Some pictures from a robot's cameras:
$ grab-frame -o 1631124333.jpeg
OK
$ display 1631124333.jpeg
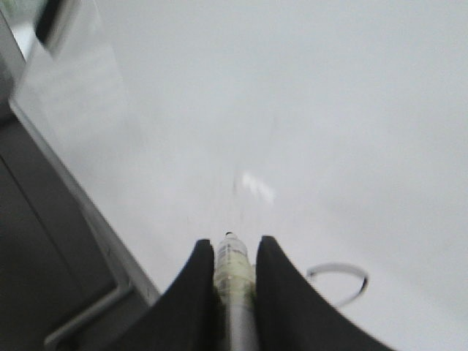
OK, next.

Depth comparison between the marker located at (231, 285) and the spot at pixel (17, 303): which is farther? The spot at pixel (17, 303)
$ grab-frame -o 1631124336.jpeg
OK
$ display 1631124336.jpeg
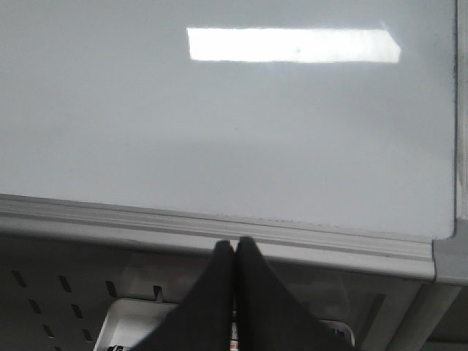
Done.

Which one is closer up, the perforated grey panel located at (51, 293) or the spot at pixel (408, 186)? The spot at pixel (408, 186)
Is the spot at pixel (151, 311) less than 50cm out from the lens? Yes
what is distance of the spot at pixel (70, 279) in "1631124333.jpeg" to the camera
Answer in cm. 119.8cm
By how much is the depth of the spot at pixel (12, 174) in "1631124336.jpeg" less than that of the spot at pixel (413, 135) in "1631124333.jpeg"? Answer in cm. 6.8cm
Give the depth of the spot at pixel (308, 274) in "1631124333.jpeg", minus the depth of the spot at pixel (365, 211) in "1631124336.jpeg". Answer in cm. 12.2cm
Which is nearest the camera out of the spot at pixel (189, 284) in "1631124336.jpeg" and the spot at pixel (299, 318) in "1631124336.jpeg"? The spot at pixel (299, 318) in "1631124336.jpeg"
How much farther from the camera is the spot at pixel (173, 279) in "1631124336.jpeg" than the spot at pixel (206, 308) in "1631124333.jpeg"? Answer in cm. 22.4cm
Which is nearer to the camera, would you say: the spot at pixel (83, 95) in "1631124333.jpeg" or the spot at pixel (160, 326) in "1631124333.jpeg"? The spot at pixel (160, 326) in "1631124333.jpeg"
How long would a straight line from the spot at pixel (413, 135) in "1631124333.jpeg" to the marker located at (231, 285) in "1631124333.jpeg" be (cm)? 22.3cm
